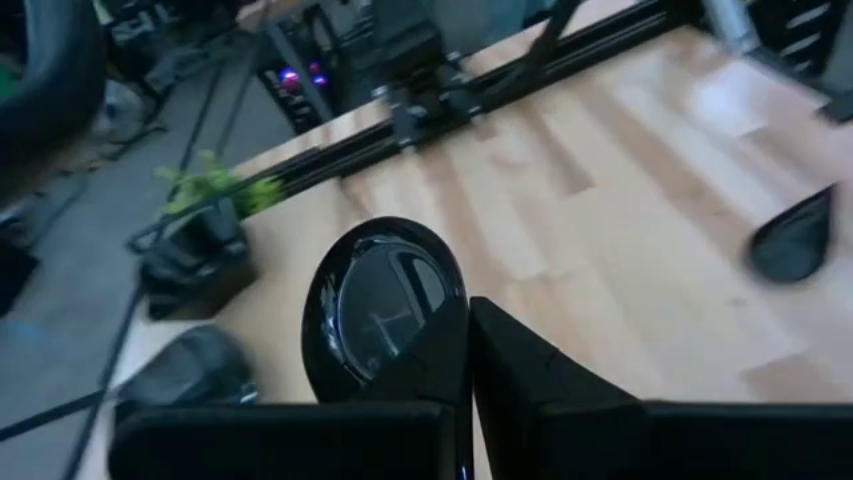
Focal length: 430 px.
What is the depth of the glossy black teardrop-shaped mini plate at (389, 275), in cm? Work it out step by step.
Actual span ≈ 5.2 cm
Edge pixels: (303, 356), (437, 236)
Span in the image = √((437 - 303)² + (356 - 236)²) = 180 px
Depth = focal length × actual span / span in the image = 430 × 5.2 / 180 = 12.4 cm
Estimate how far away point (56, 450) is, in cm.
171.5
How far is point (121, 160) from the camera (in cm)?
367.6
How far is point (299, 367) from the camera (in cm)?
27.0
